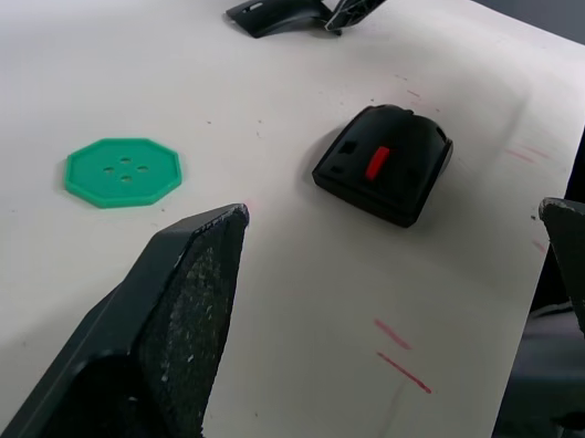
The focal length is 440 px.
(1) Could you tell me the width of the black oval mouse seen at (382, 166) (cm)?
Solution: ~5.7 centimeters
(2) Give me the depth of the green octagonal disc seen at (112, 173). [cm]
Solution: ~18.9 centimeters
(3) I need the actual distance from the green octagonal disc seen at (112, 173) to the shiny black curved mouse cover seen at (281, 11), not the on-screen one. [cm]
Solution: ~24.8 centimeters
